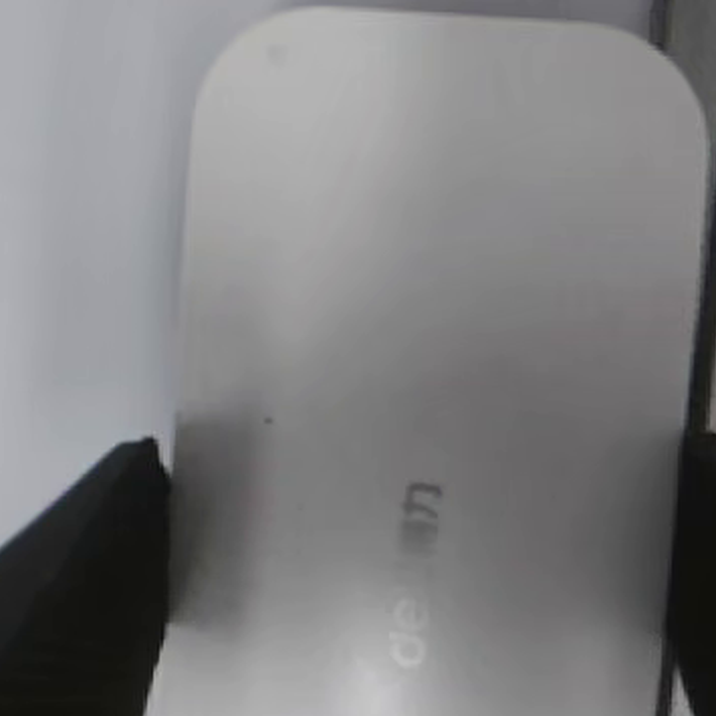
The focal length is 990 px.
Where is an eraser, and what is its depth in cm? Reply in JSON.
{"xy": [442, 434], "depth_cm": 11.3}
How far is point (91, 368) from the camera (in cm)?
16.4
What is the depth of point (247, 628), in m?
0.113
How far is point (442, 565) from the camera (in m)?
0.113
